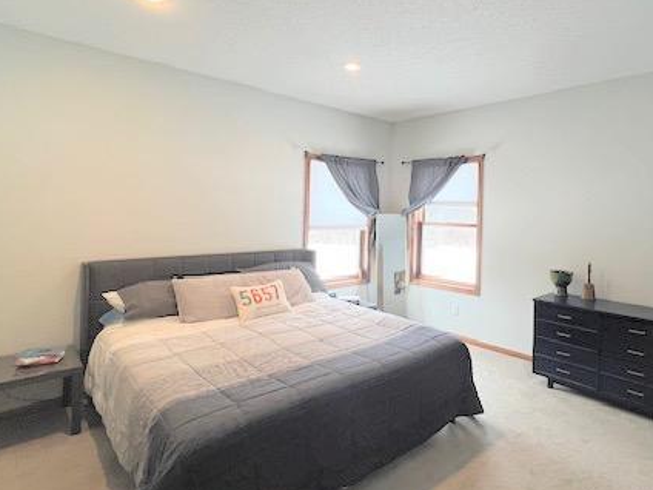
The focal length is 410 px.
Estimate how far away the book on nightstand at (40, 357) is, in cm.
259.2
